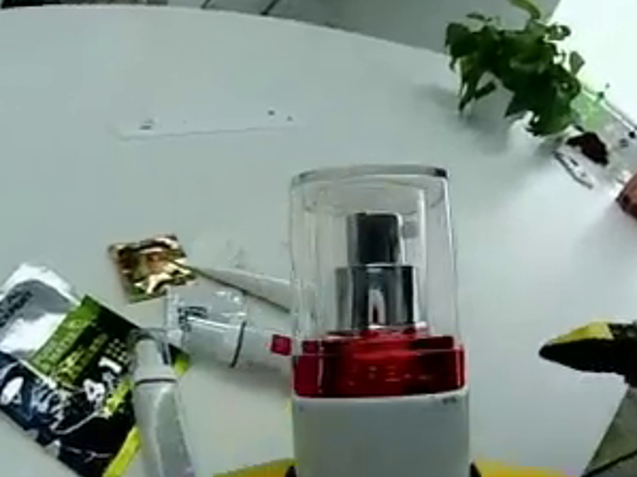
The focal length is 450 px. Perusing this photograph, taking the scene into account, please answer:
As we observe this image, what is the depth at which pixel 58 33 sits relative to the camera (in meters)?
0.670

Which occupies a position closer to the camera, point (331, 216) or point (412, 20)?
point (331, 216)

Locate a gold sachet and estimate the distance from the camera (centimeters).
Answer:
(152,265), 36.3 centimeters

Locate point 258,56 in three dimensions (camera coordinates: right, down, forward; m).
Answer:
(-0.125, -0.368, 0.858)

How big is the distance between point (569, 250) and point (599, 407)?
35.5cm

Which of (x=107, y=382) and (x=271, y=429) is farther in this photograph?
(x=271, y=429)

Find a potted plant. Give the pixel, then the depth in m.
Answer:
[520, 67], 0.876 m

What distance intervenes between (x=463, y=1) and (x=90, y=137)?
2.698 metres

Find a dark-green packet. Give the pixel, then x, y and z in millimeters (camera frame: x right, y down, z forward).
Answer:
(52, 369), at (-183, 85, 259)

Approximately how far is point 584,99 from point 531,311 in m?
1.480

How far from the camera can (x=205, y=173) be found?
1.620ft

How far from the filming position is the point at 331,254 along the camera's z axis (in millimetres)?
94

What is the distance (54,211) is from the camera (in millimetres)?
369

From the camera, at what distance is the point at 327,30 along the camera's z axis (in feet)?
4.095

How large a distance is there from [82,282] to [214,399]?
0.144 m

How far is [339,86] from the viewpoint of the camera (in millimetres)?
873

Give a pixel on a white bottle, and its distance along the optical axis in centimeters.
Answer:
(378, 390), 8.5 centimeters

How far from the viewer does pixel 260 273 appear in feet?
1.256

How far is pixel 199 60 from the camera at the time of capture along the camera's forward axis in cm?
73.8

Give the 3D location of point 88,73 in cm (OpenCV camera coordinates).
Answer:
(-35.0, -25.0, 58.6)

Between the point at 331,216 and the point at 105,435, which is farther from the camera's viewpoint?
the point at 105,435
